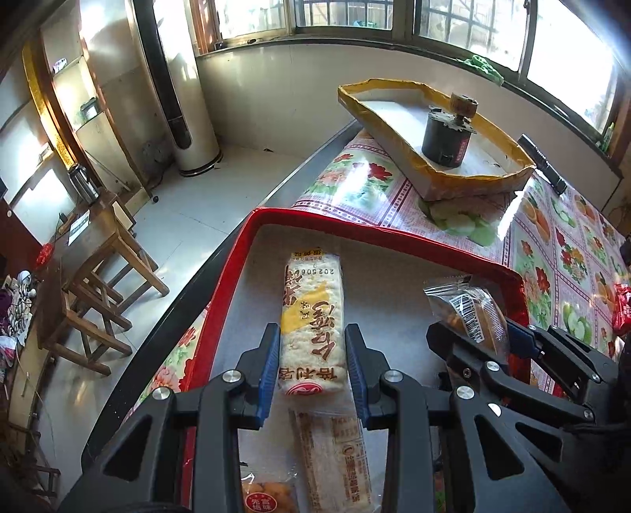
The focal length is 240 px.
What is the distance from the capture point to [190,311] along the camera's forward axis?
19.9 cm

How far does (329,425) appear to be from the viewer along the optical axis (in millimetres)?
104

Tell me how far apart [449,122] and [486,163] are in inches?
3.74

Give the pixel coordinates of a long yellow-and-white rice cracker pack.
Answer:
(312, 316)

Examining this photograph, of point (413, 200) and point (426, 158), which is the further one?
point (426, 158)

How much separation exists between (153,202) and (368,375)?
76.02 inches

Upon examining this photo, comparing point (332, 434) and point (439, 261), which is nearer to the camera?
point (332, 434)

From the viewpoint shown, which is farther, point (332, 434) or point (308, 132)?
point (308, 132)

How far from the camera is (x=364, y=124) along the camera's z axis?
11.31 inches

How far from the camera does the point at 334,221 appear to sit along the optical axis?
142mm

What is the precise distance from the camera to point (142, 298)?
1063mm

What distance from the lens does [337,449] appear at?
0.099 m

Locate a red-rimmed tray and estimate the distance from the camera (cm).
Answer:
[379,231], 14.1 cm

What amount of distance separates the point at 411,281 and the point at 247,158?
5.945 ft

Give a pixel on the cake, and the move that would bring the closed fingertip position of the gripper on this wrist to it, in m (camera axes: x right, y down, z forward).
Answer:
[469, 312], offset (0.090, -0.009, -0.014)

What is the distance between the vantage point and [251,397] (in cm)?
6.9

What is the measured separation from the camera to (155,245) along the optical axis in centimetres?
127.3

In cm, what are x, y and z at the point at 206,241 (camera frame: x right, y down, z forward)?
(-59.3, -14.1, 126.1)

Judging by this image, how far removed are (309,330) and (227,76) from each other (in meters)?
1.811

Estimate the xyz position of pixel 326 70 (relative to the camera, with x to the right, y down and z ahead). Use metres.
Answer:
(0.073, -1.032, 0.965)
